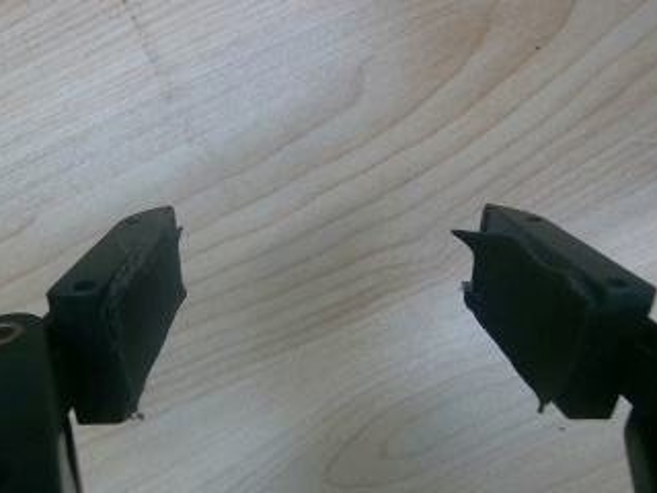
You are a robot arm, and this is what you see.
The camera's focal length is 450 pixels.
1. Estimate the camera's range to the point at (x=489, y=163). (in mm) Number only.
166
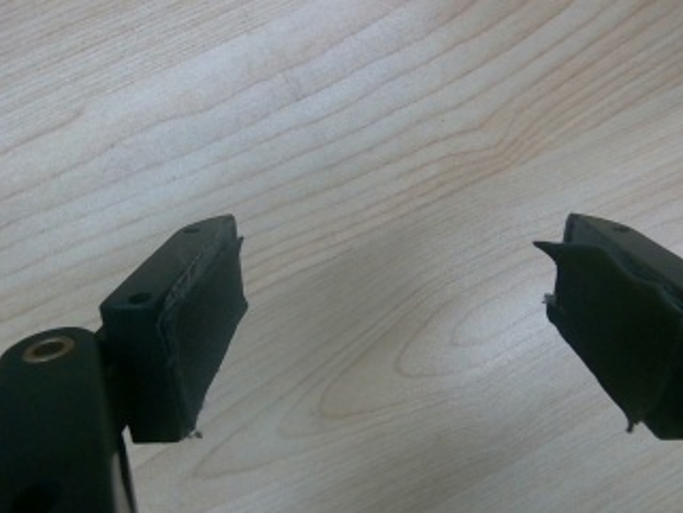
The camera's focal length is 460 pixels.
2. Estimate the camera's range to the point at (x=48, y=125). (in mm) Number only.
167
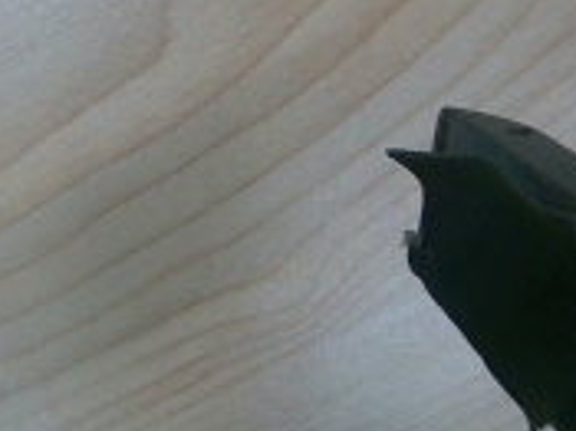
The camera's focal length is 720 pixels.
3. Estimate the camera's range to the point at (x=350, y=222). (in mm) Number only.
166
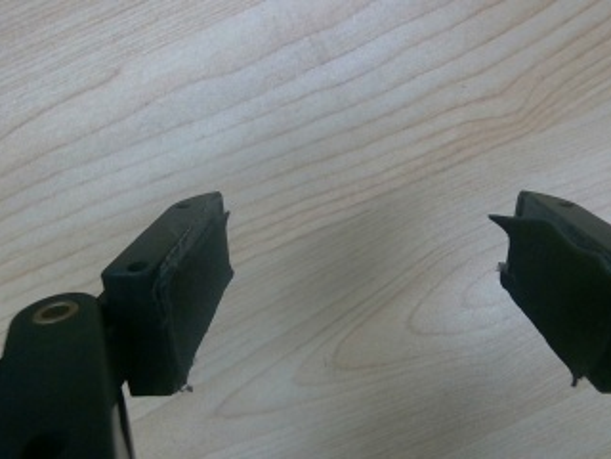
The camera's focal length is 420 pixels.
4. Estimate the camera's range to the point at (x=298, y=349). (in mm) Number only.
152
